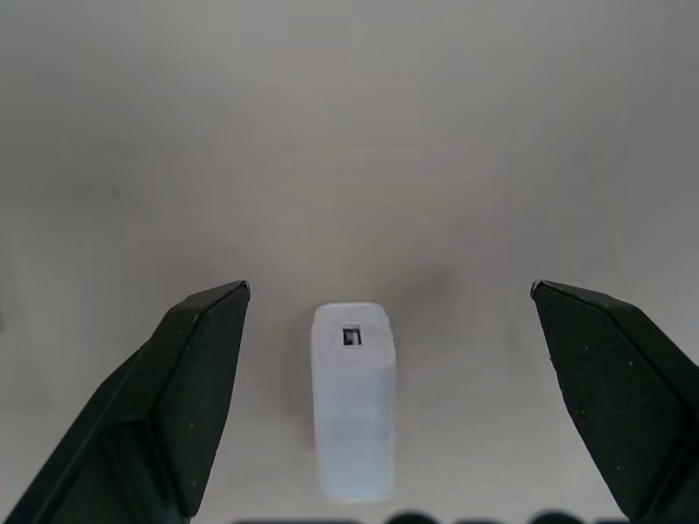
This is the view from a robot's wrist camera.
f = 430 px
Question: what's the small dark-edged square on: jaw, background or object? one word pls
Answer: Object

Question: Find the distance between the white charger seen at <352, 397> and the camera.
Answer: 0.107 metres

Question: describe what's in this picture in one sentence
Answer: A white, block-shaped object with a small square opening near its top sits on a plain pale surface, with dark gripper jaws on either side.

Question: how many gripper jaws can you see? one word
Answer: Two

